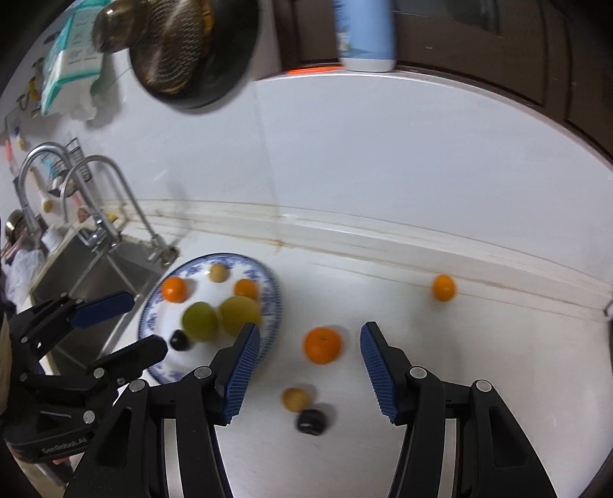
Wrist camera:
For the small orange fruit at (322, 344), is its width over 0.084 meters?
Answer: no
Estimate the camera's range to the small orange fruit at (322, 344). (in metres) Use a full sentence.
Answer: Measured from the camera, the small orange fruit at (322, 344) is 0.226 meters away.
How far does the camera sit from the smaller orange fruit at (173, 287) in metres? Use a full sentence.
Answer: The camera is separated from the smaller orange fruit at (173, 287) by 0.294 meters.
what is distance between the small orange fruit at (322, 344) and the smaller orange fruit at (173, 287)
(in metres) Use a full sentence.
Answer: A string stretched from the small orange fruit at (322, 344) to the smaller orange fruit at (173, 287) would measure 0.221 meters.
